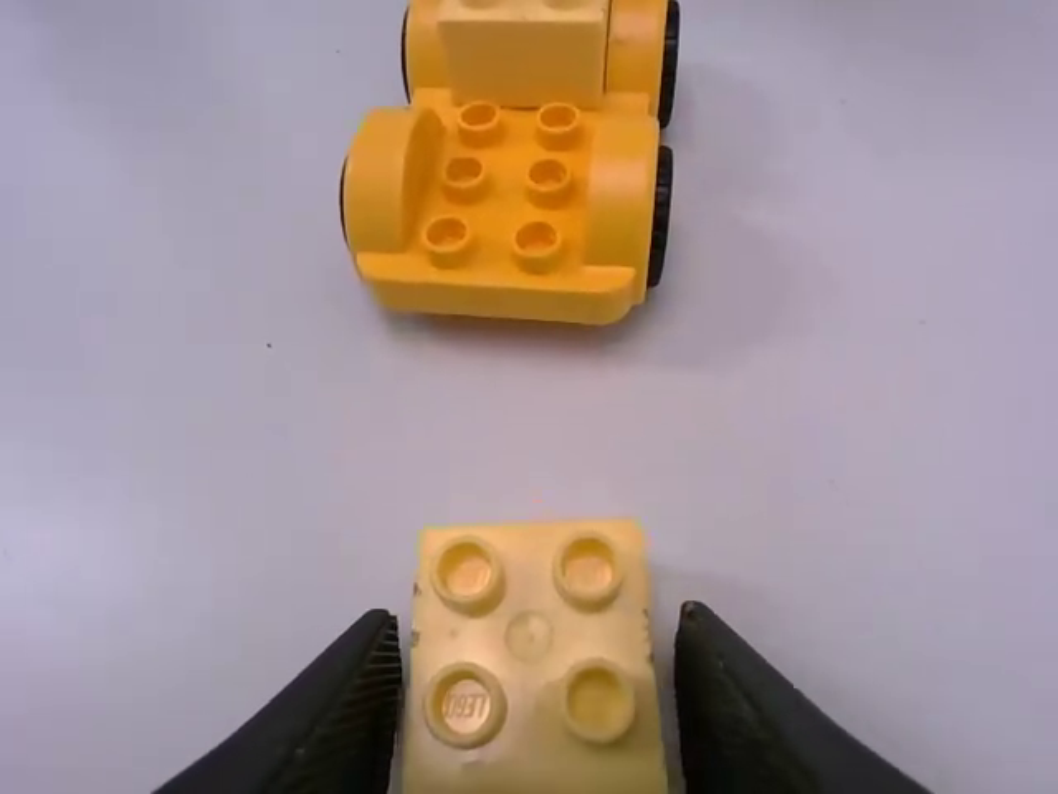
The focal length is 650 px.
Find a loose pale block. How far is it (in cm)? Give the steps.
Position in the image: (529, 654)
Opposite edges: (410, 656), (652, 656)
Span in pixels = 652 - 410 = 242 px
Real span ≈ 3.1 cm
Distance = focal length * real span / span in pixels = 650 * 3.1 / 242 = 8.3 cm
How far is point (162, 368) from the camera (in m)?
0.135
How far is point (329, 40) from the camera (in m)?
0.187
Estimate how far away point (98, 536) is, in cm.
11.7
